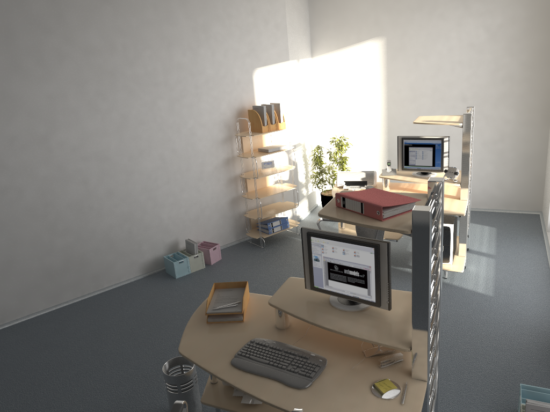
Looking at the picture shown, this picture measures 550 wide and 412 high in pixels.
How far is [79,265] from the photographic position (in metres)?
4.84

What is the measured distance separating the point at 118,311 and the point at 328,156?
3.81 m

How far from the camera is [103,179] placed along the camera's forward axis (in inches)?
190

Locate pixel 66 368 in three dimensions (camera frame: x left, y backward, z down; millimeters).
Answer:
(1652, -3781, 1294)

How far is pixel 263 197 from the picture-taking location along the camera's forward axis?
18.5 ft

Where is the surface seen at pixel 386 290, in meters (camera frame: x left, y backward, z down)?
(-0.57, -2.41, 0.43)

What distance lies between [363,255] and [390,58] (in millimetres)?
4559

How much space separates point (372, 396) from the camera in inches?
84.2

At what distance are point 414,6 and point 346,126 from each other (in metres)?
1.76

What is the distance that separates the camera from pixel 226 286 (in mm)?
3108

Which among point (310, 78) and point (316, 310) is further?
point (310, 78)

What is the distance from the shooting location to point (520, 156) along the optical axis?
19.6ft

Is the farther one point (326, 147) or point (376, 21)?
point (326, 147)

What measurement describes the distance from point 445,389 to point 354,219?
171 centimetres

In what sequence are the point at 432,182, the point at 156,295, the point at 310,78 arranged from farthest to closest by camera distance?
the point at 310,78 > the point at 156,295 > the point at 432,182

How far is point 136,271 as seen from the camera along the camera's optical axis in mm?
5250

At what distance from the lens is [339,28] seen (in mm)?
6417

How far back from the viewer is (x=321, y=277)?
2.63 metres

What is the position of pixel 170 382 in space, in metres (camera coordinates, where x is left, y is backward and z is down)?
(0.66, -3.01, 1.12)

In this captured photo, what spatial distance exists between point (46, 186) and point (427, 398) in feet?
12.6

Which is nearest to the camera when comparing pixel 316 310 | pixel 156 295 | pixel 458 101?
pixel 316 310

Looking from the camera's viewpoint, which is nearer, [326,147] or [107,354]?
[107,354]

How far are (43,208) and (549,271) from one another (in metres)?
4.91
